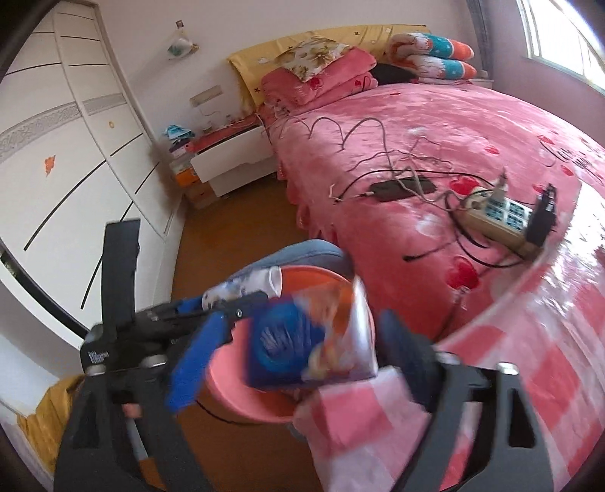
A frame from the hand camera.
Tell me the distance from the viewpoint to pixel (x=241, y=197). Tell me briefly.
Looks like 1.599 metres.

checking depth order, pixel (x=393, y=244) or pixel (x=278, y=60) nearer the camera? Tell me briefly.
Pixel (x=393, y=244), by the look of it.

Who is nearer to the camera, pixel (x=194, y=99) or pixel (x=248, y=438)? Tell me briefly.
Closer: pixel (x=248, y=438)

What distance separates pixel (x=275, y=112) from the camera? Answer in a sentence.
I'd estimate 1.264 metres.

